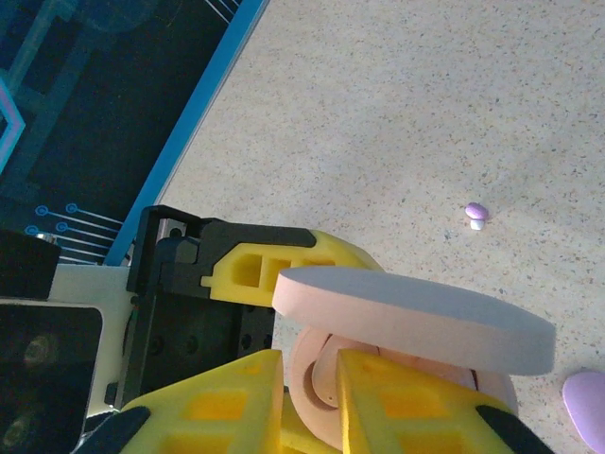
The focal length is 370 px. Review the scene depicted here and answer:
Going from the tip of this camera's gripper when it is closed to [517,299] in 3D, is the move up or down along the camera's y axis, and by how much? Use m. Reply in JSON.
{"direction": "down", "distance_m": 0.028}

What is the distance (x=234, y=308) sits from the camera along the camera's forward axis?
6.38 inches

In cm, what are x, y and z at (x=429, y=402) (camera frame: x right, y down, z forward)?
(2.3, 3.2, 6.9)

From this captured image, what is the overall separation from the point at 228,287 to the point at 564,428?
1.057 feet

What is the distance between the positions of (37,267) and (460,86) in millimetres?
432

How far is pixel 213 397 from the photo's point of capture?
0.231ft

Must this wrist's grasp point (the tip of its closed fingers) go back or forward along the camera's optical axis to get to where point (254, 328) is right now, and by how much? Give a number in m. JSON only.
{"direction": "forward", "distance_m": 0.069}

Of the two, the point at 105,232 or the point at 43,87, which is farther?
the point at 105,232

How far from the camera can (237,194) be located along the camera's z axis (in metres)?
0.55

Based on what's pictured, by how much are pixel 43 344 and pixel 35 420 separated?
0.077 feet

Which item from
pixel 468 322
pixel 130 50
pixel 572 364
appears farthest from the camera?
pixel 130 50

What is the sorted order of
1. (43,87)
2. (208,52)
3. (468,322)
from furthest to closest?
1. (208,52)
2. (43,87)
3. (468,322)

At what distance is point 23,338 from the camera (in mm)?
113

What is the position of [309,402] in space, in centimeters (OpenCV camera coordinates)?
(0.2, 4.6, 9.9)

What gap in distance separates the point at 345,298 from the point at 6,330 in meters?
0.10

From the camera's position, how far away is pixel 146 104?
2.131 ft

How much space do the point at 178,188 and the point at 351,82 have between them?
13.16 inches

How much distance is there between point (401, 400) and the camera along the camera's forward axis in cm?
7.0

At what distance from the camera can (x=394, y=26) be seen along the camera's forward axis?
0.48m

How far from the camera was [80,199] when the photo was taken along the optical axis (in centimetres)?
63.6

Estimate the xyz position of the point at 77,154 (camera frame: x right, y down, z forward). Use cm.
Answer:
(-37.3, -12.5, 60.4)

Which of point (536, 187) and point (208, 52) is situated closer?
point (536, 187)

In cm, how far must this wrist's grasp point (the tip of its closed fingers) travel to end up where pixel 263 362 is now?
1.7

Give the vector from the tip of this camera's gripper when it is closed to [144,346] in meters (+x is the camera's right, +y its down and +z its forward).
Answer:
(-0.060, 0.008, 0.041)

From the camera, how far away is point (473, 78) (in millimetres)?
409

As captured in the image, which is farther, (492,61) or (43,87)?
(43,87)

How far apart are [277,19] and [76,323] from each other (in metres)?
0.62
